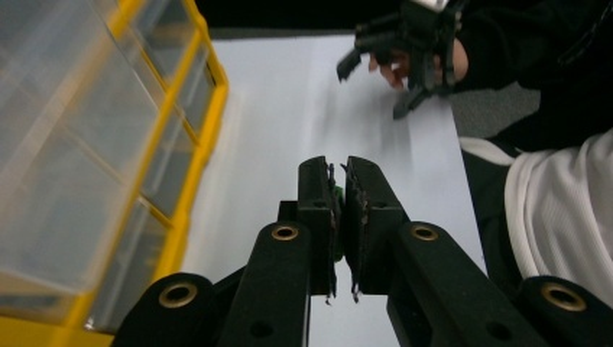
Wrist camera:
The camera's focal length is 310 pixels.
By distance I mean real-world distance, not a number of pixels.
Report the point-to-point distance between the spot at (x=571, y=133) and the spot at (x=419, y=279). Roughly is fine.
51cm.
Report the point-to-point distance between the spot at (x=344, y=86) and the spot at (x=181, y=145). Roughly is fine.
27cm.
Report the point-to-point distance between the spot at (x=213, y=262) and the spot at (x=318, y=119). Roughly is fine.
25cm.
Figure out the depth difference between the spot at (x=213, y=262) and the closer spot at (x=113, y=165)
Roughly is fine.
9cm.
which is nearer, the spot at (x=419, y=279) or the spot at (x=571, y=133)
The spot at (x=419, y=279).
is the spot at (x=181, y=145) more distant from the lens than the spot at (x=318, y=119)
No.
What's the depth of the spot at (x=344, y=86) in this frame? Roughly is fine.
50cm.
